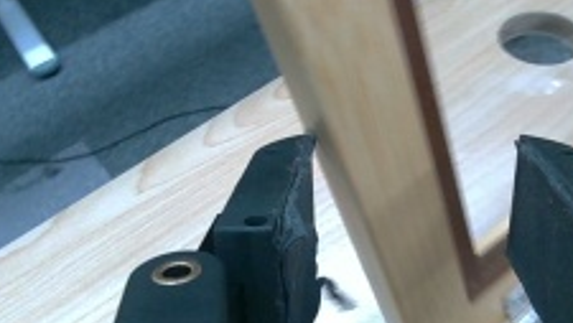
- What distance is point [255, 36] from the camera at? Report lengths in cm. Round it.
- Roughly 147 cm
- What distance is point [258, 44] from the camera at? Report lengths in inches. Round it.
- Roughly 57 in
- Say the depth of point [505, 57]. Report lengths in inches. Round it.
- Roughly 12 in
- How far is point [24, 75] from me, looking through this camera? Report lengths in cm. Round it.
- Roughly 153 cm
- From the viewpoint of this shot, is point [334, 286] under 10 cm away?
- No
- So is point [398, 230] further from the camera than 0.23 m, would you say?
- No
